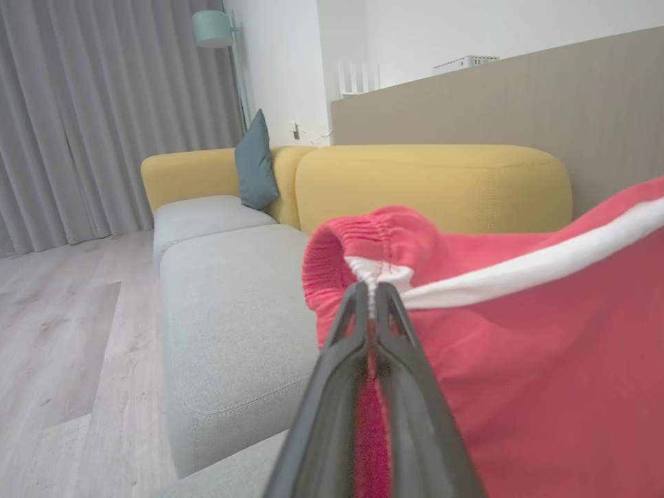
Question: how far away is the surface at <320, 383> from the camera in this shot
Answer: In camera coordinates, the surface at <320, 383> has a depth of 6.8 cm.

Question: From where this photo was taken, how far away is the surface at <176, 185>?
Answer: From the viewpoint of this photo, the surface at <176, 185> is 266.0 cm away.

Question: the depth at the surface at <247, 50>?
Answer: In camera coordinates, the surface at <247, 50> has a depth of 297.8 cm.

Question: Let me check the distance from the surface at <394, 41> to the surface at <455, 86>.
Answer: The surface at <455, 86> lies at a distance from the surface at <394, 41> of about 81.9 cm.

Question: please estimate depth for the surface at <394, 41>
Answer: The range from the camera to the surface at <394, 41> is 167.1 cm.

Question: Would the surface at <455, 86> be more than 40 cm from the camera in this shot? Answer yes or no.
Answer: yes

